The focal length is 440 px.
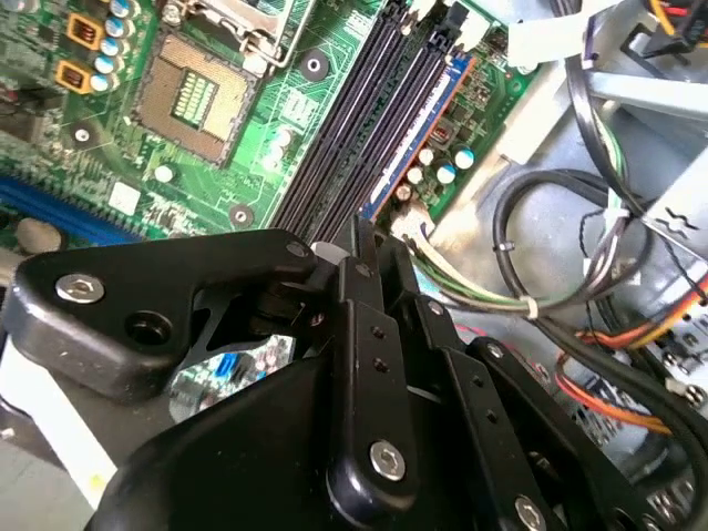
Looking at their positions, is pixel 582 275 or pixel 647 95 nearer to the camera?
pixel 647 95

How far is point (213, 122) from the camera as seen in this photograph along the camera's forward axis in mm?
188

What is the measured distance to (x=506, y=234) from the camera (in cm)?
22.4

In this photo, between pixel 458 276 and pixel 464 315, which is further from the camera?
pixel 464 315

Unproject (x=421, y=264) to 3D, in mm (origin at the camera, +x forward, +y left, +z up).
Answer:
(179, -27, 0)

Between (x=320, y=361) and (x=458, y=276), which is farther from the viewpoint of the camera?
(x=458, y=276)

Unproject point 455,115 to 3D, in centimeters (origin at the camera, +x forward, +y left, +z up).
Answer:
(18.5, -4.3, 6.4)

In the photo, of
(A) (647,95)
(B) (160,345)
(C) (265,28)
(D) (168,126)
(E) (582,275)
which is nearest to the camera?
(B) (160,345)

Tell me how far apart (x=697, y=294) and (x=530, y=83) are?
10.6 centimetres

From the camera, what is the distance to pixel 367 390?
74mm

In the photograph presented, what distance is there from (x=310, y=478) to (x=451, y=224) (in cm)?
17.5

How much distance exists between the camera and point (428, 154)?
0.599 feet

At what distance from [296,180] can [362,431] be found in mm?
147

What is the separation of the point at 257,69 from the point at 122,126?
0.217ft

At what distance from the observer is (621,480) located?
0.086m

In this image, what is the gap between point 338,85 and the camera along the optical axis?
0.182 meters

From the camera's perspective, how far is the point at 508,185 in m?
0.212

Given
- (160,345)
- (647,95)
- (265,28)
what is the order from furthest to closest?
(265,28) → (647,95) → (160,345)

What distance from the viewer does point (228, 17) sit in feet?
0.542

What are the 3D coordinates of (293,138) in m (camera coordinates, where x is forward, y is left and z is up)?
(0.190, 0.027, 0.055)

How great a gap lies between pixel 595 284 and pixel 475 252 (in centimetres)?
6.6

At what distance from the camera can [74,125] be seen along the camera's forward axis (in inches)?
7.47

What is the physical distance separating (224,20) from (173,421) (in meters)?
0.155
